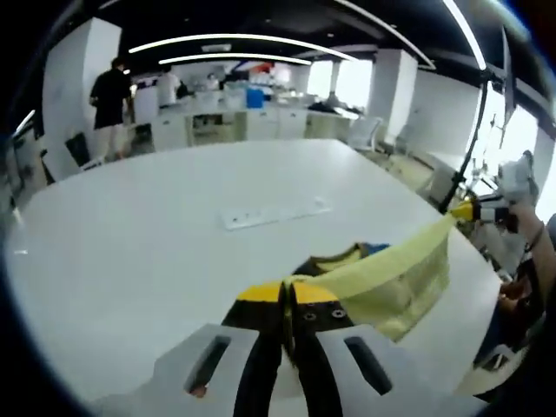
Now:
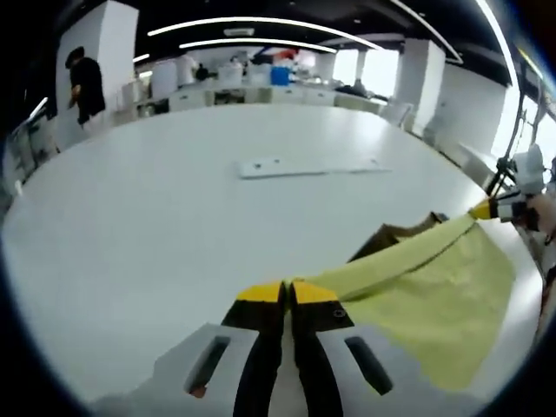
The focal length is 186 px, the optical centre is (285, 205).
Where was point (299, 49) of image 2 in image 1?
[274, 63]
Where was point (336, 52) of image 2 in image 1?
[311, 64]
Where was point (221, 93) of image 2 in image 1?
[200, 115]
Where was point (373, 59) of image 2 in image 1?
[347, 70]
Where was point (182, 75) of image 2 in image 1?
[164, 94]
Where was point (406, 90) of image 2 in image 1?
[378, 100]
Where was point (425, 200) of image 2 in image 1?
[354, 232]
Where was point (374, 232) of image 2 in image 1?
[305, 261]
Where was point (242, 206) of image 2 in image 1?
[229, 249]
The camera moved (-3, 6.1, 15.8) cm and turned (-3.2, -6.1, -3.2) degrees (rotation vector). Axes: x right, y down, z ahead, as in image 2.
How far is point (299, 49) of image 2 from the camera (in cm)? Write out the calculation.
Match in image 1: (274, 63)
Lens distortion: too large to triangulate
Depth by eye ≈ 451.4 cm
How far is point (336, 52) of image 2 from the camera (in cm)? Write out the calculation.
Match in image 1: (311, 64)
Lens distortion: too large to triangulate
Depth by eye ≈ 450.5 cm
